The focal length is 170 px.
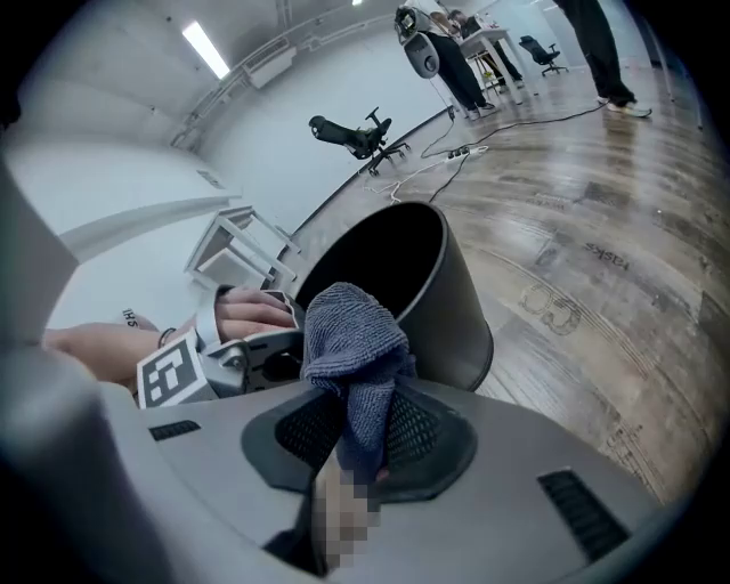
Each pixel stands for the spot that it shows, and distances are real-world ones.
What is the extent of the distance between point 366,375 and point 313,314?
4.2cm

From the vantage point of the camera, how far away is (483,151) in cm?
63.4

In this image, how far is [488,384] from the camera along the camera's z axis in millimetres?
218

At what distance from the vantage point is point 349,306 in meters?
0.091

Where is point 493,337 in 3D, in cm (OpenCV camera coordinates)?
(22.8, 8.3, 25.6)

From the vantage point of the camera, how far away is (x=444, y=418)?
0.176 feet

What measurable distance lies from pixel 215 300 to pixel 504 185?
779 millimetres

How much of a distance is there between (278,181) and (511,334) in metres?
3.935

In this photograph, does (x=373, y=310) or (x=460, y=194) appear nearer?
(x=373, y=310)

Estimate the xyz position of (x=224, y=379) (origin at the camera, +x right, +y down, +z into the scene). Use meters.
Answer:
(-0.110, 0.071, 0.106)

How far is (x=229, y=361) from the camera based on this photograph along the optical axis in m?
0.110

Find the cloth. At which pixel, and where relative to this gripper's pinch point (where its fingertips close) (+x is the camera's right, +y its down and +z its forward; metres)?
(351,332), offset (0.001, -0.032, -0.024)

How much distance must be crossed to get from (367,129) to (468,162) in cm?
176.4

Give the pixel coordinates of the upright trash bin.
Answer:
[456,307]

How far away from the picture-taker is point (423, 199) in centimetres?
73.3

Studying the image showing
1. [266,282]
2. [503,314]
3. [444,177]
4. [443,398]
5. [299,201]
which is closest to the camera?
[443,398]

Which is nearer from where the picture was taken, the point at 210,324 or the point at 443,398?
the point at 443,398

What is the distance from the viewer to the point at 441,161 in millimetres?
896

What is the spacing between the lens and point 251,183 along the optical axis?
8.952 ft
